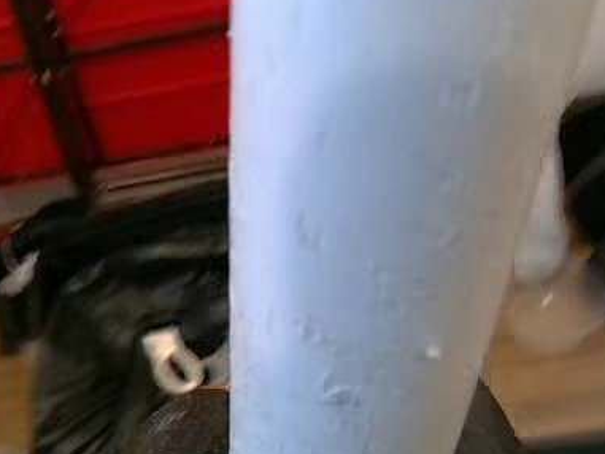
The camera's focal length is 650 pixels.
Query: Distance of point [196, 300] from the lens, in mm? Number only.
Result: 873
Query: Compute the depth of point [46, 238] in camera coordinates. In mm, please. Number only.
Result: 843
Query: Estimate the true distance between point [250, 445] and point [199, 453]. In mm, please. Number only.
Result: 7
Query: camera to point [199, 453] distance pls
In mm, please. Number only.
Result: 68
